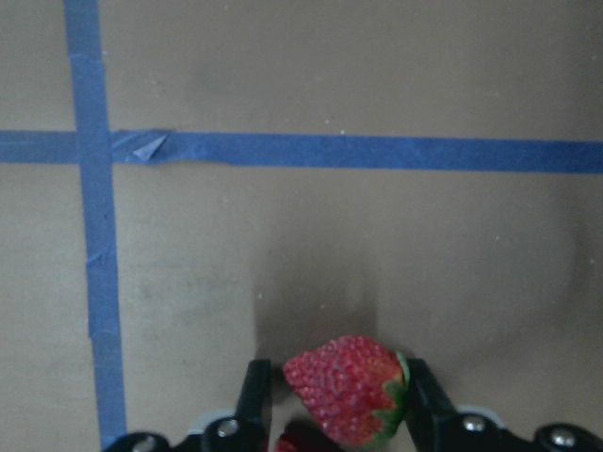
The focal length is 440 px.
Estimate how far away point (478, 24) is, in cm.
12.8
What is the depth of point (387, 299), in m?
0.147
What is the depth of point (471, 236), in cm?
14.2
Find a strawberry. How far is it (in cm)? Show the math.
Pixel: (350, 381)
Endpoints: (327, 343), (391, 435)
Size in pixels = sqrt((391 - 327)^2 + (435 - 343)^2) = 112 px
True size ≈ 3.3 cm
Depth = focal length * true size / size in pixels = 440 * 3.3 / 112 = 13.0 cm
